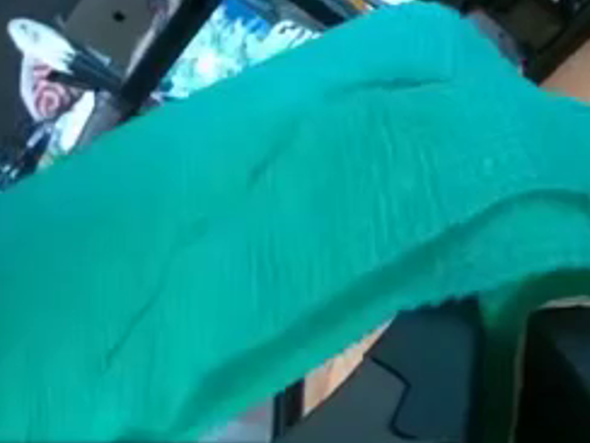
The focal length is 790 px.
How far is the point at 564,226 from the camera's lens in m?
0.10

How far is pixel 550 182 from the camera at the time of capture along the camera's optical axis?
0.347 feet

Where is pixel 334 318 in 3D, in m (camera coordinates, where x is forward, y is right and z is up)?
(0.118, 0.006, -0.014)

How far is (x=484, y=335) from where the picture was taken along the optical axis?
86 millimetres

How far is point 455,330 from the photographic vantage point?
0.269 feet

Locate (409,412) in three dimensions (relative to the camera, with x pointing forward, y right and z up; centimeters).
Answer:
(6.6, 1.0, -1.6)

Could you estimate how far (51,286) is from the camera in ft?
0.59

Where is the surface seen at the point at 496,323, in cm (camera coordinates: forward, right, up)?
(8.9, 2.4, -1.2)

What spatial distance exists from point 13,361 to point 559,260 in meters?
0.13

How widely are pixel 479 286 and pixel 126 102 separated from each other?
2.29 meters

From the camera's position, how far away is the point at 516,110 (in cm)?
12.4

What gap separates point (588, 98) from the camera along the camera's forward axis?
57.7cm

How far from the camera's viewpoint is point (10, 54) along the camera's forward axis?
145.55 inches

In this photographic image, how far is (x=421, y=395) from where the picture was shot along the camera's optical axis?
2.70 inches
